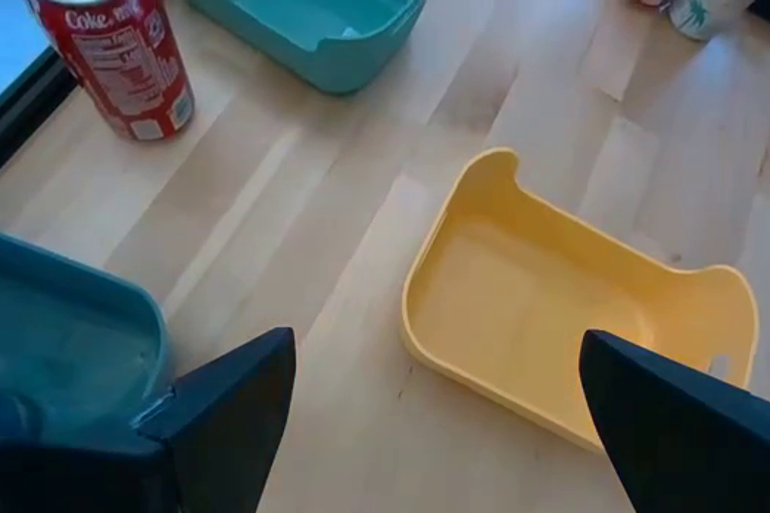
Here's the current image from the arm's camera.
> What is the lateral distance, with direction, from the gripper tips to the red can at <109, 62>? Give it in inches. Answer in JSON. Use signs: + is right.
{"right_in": -6.4}
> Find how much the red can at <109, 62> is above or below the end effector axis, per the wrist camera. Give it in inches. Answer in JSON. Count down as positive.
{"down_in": -2.9}
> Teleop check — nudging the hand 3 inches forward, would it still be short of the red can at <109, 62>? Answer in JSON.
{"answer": true}
